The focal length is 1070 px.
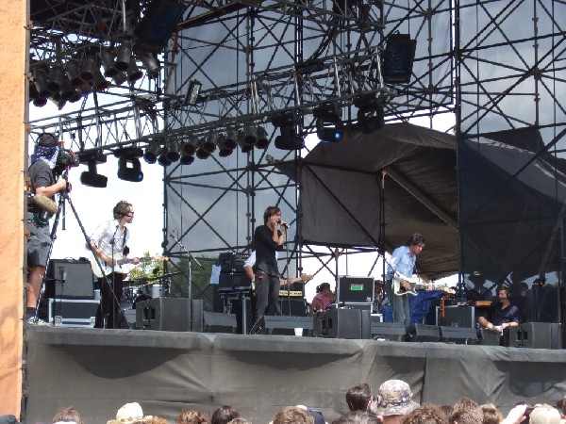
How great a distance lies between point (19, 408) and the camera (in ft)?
24.0

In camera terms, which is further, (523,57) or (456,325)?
(523,57)

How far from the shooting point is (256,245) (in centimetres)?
1343

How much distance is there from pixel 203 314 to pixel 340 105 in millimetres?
8158

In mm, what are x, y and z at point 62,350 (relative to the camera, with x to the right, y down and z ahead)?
(-1611, 1011, 7859)

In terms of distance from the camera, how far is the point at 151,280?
1795 cm

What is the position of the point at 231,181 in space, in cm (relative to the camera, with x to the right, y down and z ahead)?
(-117, -69, 2436)

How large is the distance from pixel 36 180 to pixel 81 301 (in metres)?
4.33

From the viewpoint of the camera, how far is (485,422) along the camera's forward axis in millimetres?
6750

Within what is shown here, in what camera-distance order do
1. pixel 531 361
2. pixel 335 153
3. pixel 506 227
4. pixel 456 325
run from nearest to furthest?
pixel 531 361 → pixel 456 325 → pixel 506 227 → pixel 335 153

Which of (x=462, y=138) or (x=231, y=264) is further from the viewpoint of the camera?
(x=462, y=138)

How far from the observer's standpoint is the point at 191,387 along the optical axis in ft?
28.2

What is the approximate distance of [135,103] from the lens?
70.7 ft

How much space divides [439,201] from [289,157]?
3.77 m

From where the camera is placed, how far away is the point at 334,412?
955cm

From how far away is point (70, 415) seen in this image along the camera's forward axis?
21.1ft

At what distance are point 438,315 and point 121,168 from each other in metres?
8.31

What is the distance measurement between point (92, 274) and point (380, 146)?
10999mm

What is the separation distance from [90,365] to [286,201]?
15.2 meters

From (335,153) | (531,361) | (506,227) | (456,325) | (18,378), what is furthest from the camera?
(335,153)

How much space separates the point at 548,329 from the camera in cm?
1434

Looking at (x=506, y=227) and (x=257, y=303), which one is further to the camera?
(x=506, y=227)

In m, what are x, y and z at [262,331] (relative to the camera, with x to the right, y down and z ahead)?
(-0.25, 1.47, 13.20)
